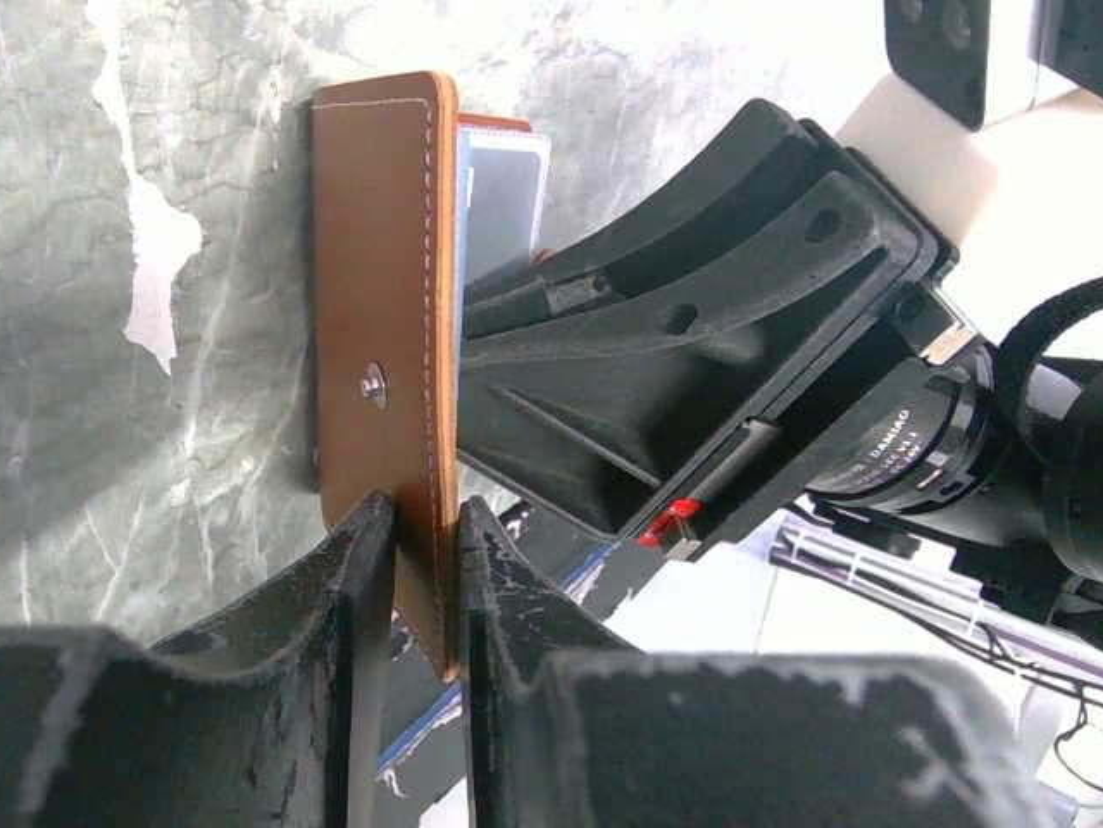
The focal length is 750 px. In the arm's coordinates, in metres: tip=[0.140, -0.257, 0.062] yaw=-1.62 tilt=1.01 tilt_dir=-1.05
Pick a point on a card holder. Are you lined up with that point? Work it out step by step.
Card holder: at (386, 119)
Going straight down, the gripper lands at: (247, 432)
Offset right in the image ≈ 0.006 m
Offset up in the image ≈ 0.071 m
Image right, in the arm's axes = (cos(yaw), sin(yaw)) = (cos(-1.62), sin(-1.62)) = (-0.049, -0.999)
Image up, in the arm's axes = (-sin(yaw), cos(yaw)) = (0.999, -0.049)
Move = offset right × image right + offset up × image up = 0.006 × (-0.049, -0.999) + 0.071 × (0.999, -0.049) = (0.071, -0.009) m
Goal = tip + move = (0.140, -0.257) + (0.071, -0.009) = (0.211, -0.266) m
Distance to move = √(0.071² + (-0.009)²) = 0.072 m
Lined up (within 0.02 m)? 0.072 ≥ 0.02, so no
